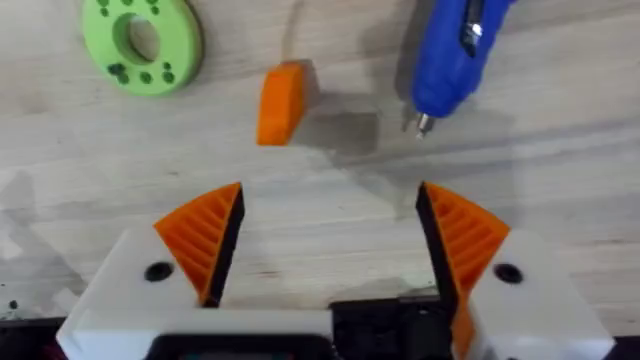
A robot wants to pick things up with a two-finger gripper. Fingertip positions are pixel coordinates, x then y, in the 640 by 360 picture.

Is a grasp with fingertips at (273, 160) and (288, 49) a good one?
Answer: Yes

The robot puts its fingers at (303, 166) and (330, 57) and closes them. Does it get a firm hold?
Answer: No

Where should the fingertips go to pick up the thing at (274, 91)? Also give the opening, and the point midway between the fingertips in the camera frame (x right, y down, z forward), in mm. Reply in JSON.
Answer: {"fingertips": [[250, 104], [311, 104]], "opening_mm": 43, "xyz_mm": [-30, -48, 251]}

